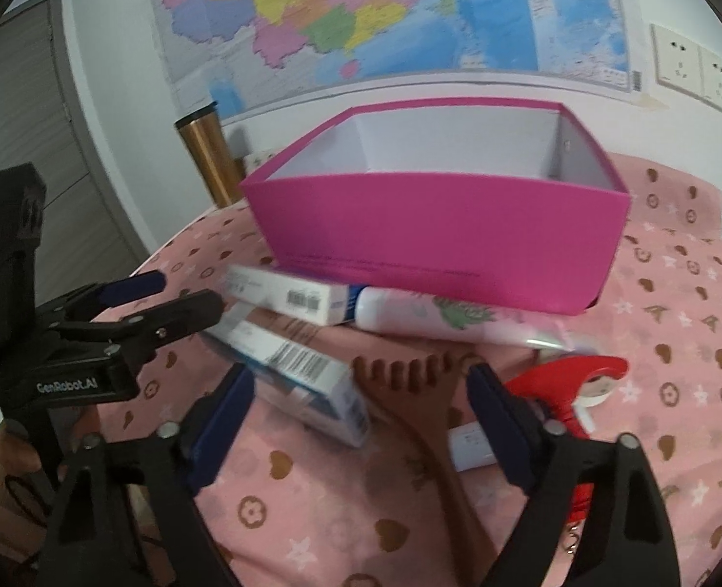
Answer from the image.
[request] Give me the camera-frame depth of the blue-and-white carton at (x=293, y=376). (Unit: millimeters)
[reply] 129 mm.
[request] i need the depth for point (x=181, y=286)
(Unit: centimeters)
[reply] 33.5 cm.
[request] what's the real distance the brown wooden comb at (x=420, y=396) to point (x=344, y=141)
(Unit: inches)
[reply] 13.6 in.
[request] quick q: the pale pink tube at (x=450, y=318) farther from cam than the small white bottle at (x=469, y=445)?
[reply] Yes.
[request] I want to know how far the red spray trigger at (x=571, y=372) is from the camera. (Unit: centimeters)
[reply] 12.6 cm.
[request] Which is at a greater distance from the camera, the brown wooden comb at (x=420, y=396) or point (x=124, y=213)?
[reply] Point (x=124, y=213).
